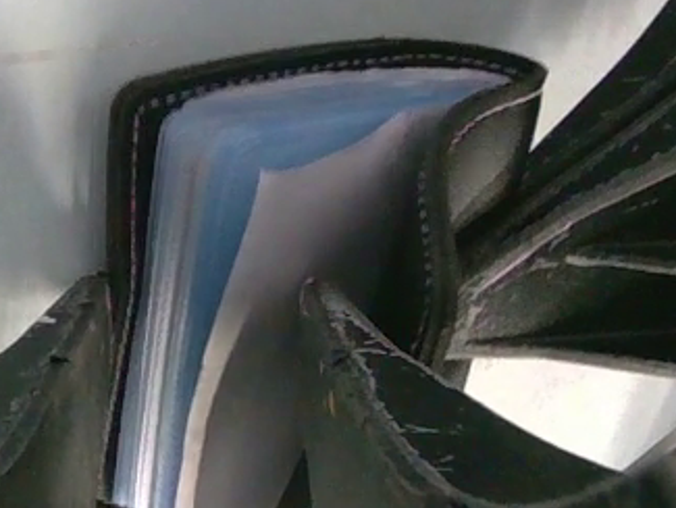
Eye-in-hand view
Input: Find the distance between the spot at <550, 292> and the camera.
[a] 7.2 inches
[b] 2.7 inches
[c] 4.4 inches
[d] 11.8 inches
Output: [a]
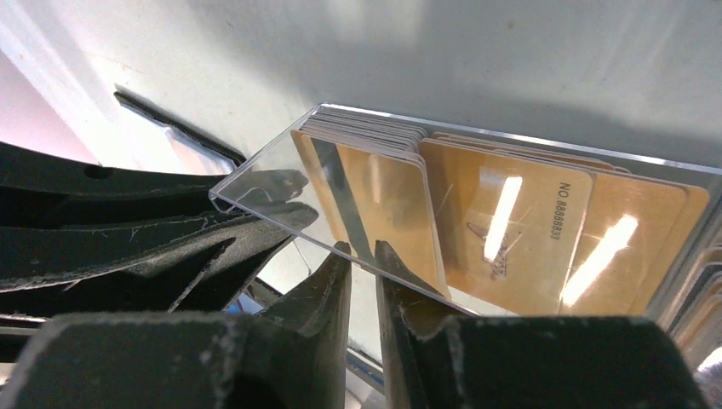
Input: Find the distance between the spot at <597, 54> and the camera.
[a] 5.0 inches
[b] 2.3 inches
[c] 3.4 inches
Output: [c]
